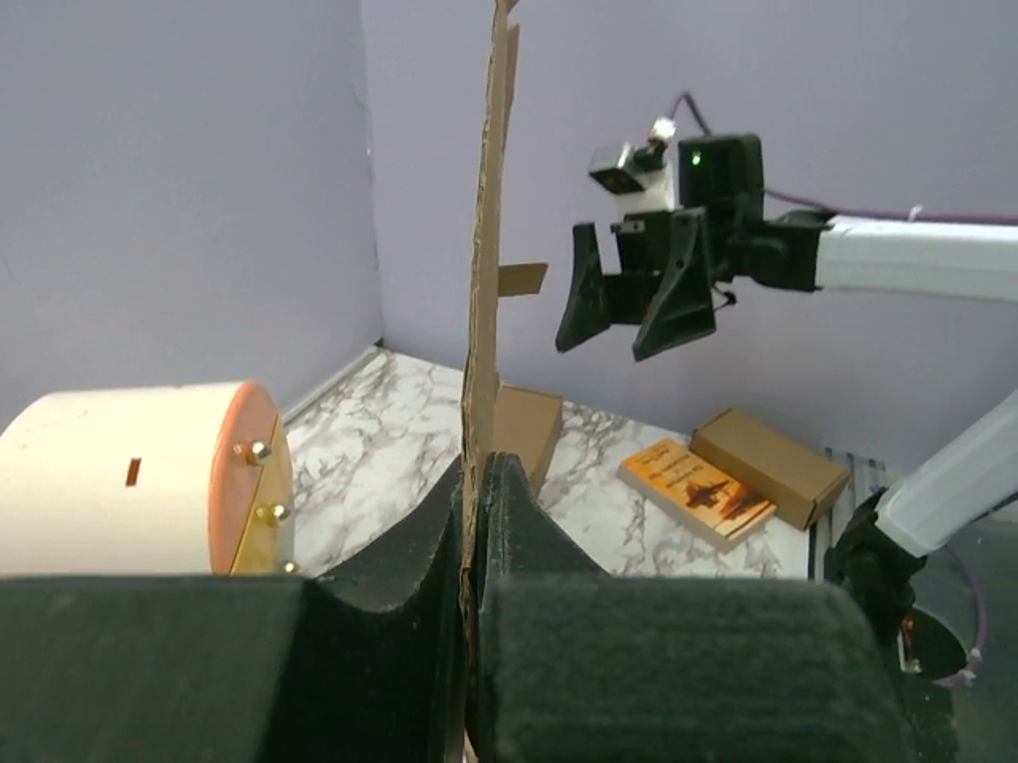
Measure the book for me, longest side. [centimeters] 18.0cm.
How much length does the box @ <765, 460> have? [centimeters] 19.0cm.
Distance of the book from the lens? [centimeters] 80.8cm.
